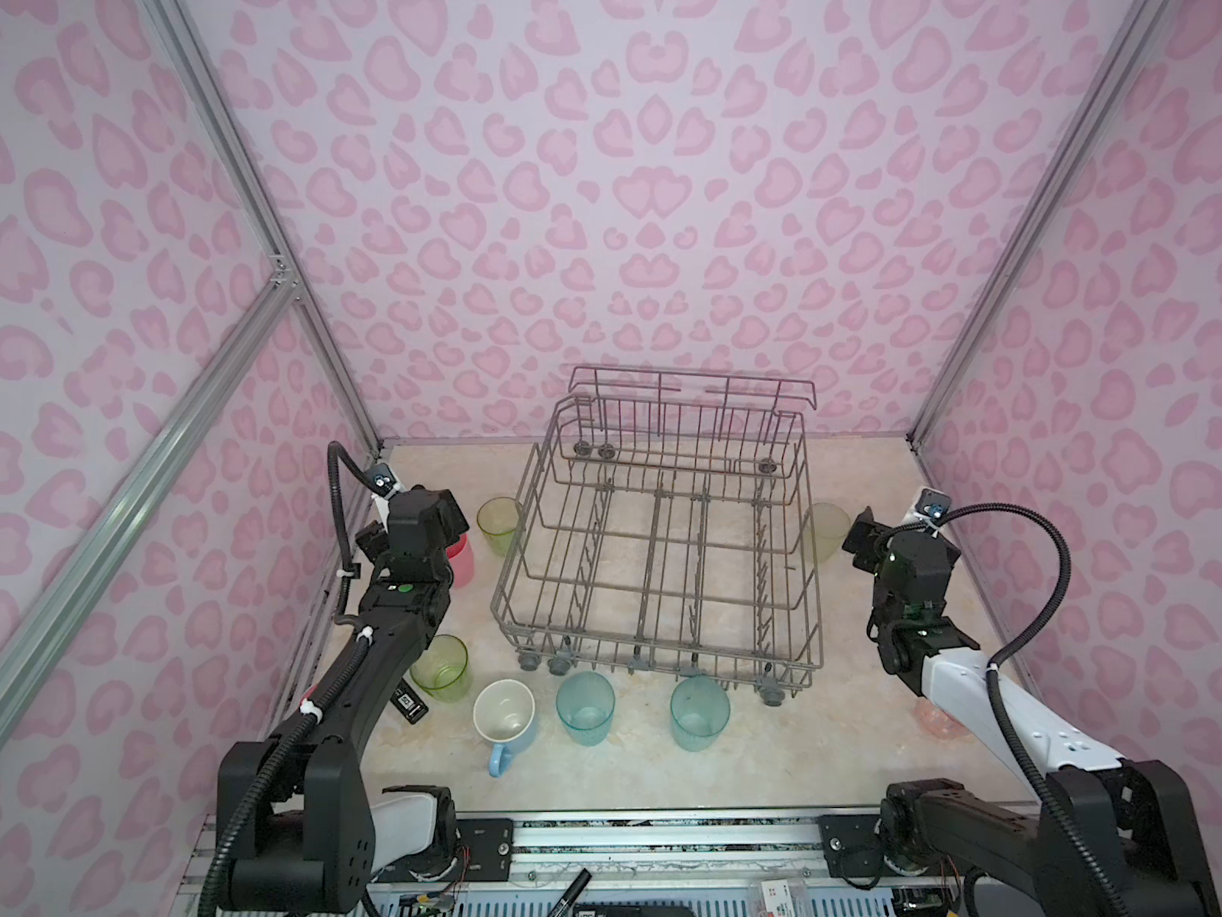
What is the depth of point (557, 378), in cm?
114.7
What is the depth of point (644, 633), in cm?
90.5
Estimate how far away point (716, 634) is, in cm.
94.7
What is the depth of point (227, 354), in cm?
79.4
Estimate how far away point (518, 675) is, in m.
0.902
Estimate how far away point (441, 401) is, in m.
1.188
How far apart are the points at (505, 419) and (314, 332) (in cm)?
38.7
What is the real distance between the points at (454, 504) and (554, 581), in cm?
26.1
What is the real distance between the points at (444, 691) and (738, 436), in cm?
68.9
